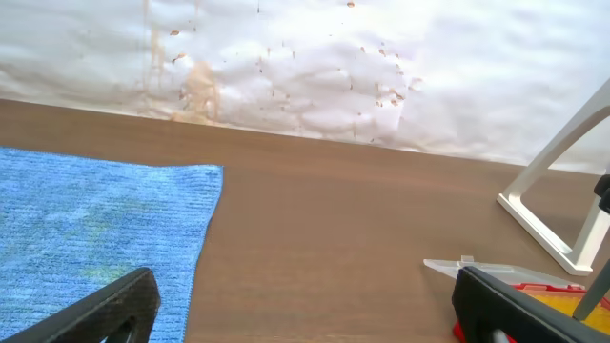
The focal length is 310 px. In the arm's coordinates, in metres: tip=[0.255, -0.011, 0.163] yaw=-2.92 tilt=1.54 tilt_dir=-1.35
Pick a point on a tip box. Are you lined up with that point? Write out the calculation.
Tip box: pixel (534, 281)
Going straight down, the gripper lands: below the image
Gap right in the image ≈ 0.295 m
Gap up in the image ≈ 0.204 m
Image right, in the arm's axes = (cos(yaw), sin(yaw)) = (cos(-2.92), sin(-2.92)) = (-0.976, -0.220)
Image up, in the arm's axes = (-sin(yaw), cos(yaw)) = (0.220, -0.976)
Move = gap right · image right + gap up · image up = 0.295 · (-0.976, -0.220) + 0.204 · (0.220, -0.976) = (-0.243, -0.264) m
Goal = tip + move = (0.255, -0.011) + (-0.243, -0.264) = (0.012, -0.275) m
Distance to move = √((-0.243)² + (-0.264)²) = 0.359 m
Lined up (within 0.02 m)? 0.359 ≥ 0.02, so no
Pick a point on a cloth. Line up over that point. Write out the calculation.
Cloth: pixel (91, 233)
Going straight down, the gripper lands: below the image
Gap right in the image ≈ -0.202 m
Gap up in the image ≈ 0.168 m
Image right, in the arm's axes = (cos(yaw), sin(yaw)) = (cos(-2.92), sin(-2.92)) = (-0.976, -0.220)
Image up, in the arm's axes = (-sin(yaw), cos(yaw)) = (0.220, -0.976)
Move = gap right · image right + gap up · image up = -0.202 · (-0.976, -0.220) + 0.168 · (0.220, -0.976) = (0.234, -0.120) m
Goal = tip + move = (0.255, -0.011) + (0.234, -0.120) = (0.489, -0.131) m
Distance to move = √(0.234² + (-0.120)²) = 0.263 m
Lined up to begin with (within 0.02 m)? 0.263 ≥ 0.02, so no
